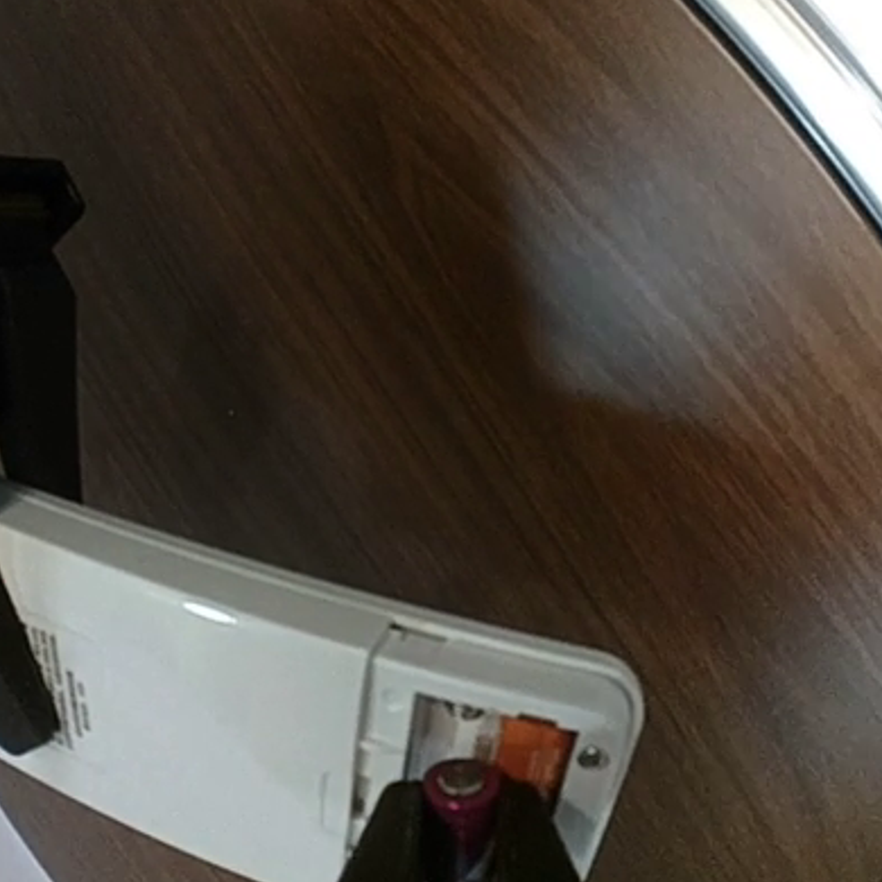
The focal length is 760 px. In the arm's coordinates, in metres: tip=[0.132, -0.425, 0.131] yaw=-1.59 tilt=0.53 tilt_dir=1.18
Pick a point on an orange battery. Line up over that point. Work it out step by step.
Orange battery: pixel (534, 749)
Where the gripper would land: (678, 523)
Error right in the image ≈ 0.008 m (measured in the arm's xy plane; from this camera angle, the point appears left of the landing spot)
Error up in the image ≈ 0.011 m (measured in the arm's xy plane; from this camera angle, the point appears below the landing spot)
Image right, in the arm's axes = (cos(yaw), sin(yaw)) = (cos(-1.59), sin(-1.59)) = (-0.019, -1.000)
Image up, in the arm's axes = (-sin(yaw), cos(yaw)) = (1.000, -0.019)
Move = error right × image right + error up × image up = 0.008 × (-0.019, -1.000) + 0.011 × (1.000, -0.019) = (0.011, -0.008) m
Goal = tip + move = (0.132, -0.425) + (0.011, -0.008) = (0.143, -0.433) m
Distance to move = √(0.011² + (-0.008)²) = 0.014 m
Lined up already (within 0.02 m)? 0.014 < 0.02, so yes
